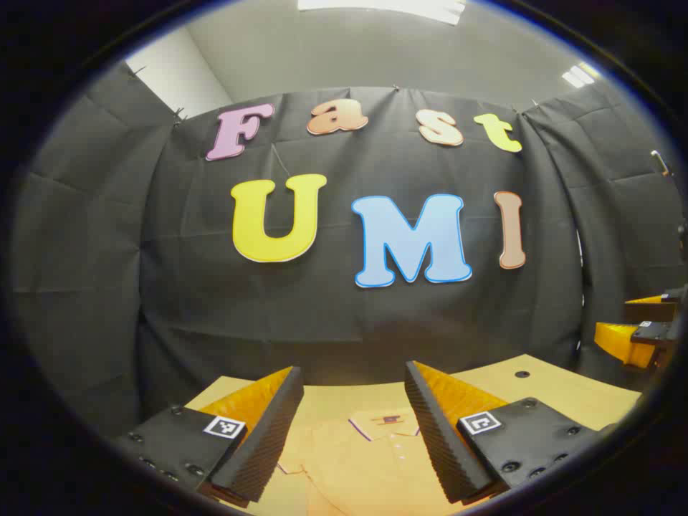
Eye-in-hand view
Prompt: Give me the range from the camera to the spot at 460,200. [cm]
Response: approx. 70.2 centimetres

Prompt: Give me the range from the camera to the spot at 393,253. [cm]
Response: approx. 69.1 centimetres

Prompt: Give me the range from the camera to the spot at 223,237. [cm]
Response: approx. 73.4 centimetres

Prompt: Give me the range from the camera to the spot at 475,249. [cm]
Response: approx. 68.8 centimetres

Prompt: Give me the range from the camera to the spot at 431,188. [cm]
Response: approx. 71.4 centimetres

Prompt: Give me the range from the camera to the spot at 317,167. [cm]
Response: approx. 74.6 centimetres

